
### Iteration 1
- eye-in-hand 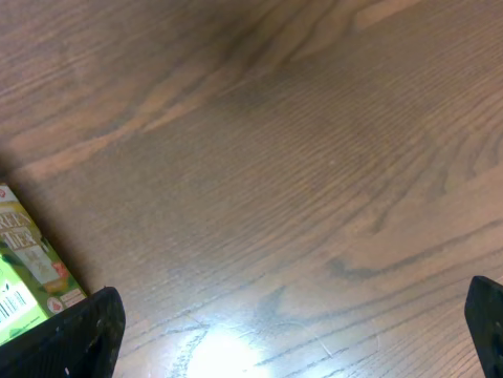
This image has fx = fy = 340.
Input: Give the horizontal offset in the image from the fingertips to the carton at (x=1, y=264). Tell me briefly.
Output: From here, 7.9 inches to the left.

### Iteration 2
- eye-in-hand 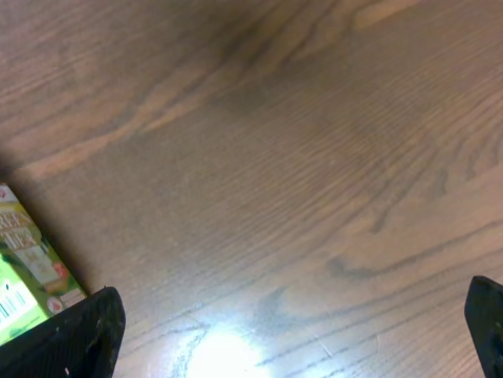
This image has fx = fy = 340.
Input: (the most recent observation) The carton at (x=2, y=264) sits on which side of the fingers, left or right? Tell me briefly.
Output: Should be left.
